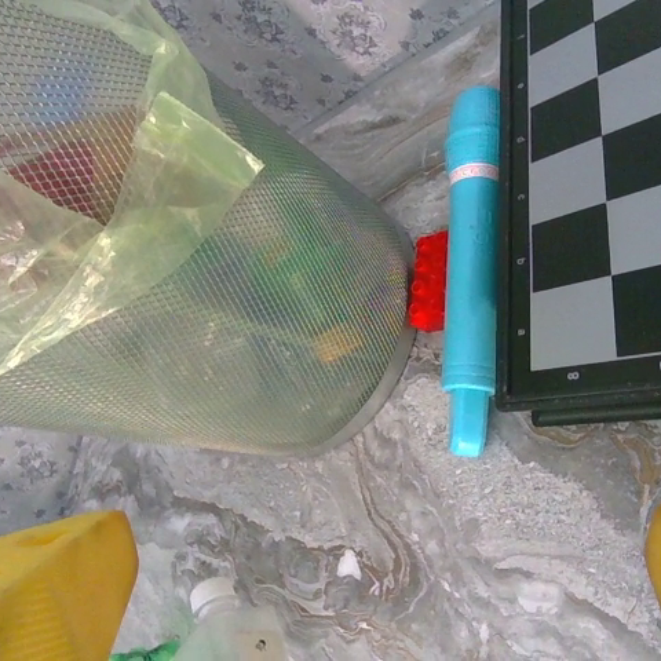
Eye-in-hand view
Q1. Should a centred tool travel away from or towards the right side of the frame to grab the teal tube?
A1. towards

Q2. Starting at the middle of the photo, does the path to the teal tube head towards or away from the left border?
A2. away from

